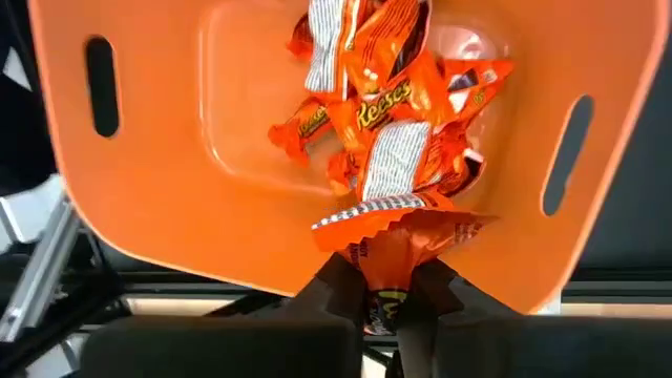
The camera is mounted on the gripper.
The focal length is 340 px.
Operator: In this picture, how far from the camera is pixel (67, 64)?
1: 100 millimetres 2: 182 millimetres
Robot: 2
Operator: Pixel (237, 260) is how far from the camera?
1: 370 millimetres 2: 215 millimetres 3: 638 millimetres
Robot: 2
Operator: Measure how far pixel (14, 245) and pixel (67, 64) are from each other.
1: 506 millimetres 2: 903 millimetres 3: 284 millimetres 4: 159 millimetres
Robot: 3
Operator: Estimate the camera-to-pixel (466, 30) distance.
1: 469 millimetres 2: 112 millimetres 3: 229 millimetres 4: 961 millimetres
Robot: 3
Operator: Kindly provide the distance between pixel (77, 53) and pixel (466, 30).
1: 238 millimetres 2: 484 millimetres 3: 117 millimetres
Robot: 1
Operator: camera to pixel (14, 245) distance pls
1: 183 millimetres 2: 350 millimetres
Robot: 2
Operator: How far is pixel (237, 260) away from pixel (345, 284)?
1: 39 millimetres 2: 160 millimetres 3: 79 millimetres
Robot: 2
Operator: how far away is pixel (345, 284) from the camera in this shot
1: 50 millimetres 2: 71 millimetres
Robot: 2
